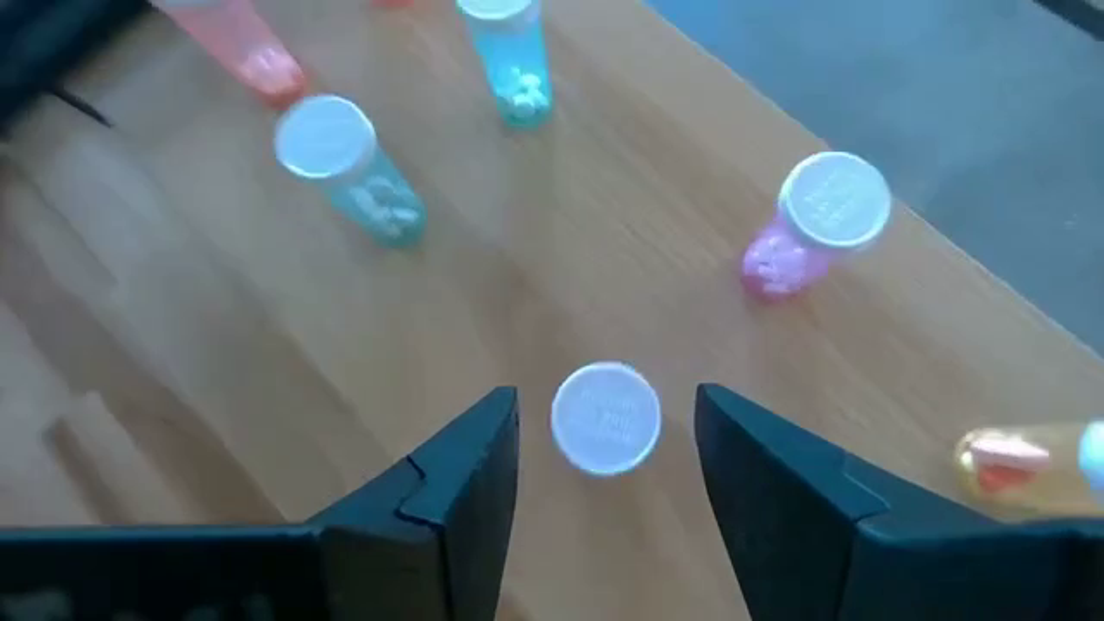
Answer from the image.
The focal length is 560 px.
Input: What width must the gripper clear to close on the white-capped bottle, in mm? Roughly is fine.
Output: Approx. 26 mm
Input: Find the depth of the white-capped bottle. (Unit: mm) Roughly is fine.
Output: Approx. 133 mm
